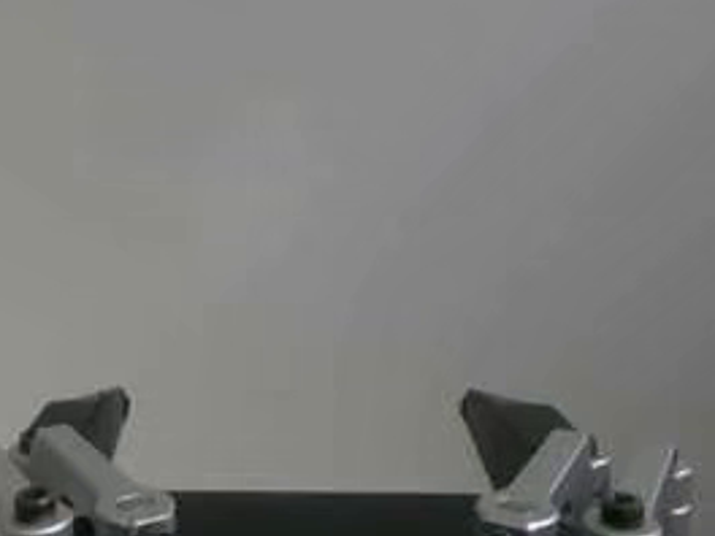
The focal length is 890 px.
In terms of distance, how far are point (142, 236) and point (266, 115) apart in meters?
0.112

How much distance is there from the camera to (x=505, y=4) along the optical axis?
536 mm

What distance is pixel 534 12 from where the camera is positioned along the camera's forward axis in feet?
1.766

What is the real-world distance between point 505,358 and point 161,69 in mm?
285

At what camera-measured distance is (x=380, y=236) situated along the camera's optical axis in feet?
1.854

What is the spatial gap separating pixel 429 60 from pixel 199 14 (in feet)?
0.472

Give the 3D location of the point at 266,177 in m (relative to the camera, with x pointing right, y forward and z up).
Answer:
(-0.058, 0.553, 0.058)

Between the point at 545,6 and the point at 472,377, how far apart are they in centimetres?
23.6

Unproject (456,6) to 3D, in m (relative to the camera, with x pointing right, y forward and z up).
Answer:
(0.058, 0.535, 0.158)

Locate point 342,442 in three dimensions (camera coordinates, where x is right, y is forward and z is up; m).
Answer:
(-0.012, 0.594, -0.113)

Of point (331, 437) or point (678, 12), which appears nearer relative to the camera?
point (678, 12)

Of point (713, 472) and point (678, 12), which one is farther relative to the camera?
point (713, 472)

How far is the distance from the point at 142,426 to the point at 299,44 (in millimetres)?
269

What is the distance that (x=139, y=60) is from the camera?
534mm

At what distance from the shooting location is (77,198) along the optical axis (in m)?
0.551

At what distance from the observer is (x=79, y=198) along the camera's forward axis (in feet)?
1.807

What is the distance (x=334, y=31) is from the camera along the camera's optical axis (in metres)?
0.535

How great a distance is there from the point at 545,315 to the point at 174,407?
0.246 m

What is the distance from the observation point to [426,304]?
57.6 cm

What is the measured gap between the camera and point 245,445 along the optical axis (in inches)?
23.29

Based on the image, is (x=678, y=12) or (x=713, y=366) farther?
(x=713, y=366)
